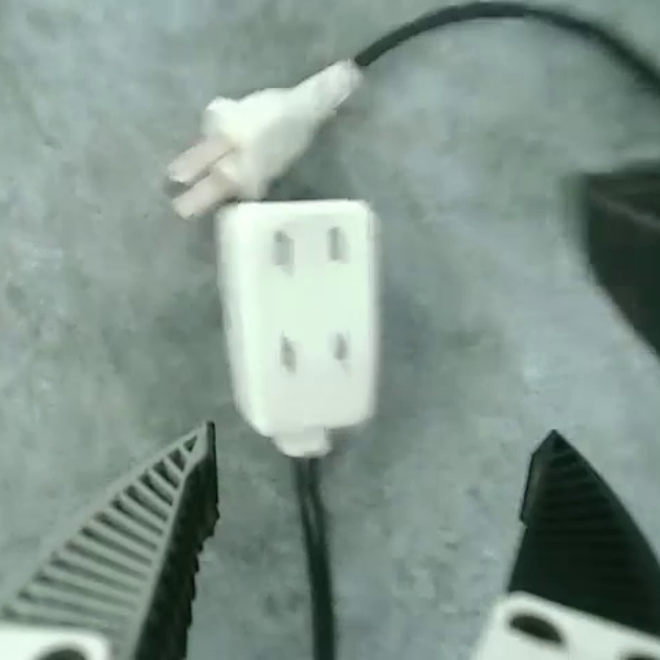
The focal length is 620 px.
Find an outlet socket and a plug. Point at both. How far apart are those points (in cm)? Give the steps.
Outlet socket: at (301, 310), depth ~ 12.7 cm
Plug: at (253, 139), depth ~ 13.7 cm
Difference across the image ~ 3.9 cm
Depth difference = 13.7 - 12.7 = 1.0 cm
Total distance = sqrt(difference across the image**2 + depth difference**2) = sqrt(3.9**2 + 1.0**2) = 4.0 cm
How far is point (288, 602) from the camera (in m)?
0.150
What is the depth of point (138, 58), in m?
0.142
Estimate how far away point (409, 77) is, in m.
0.160
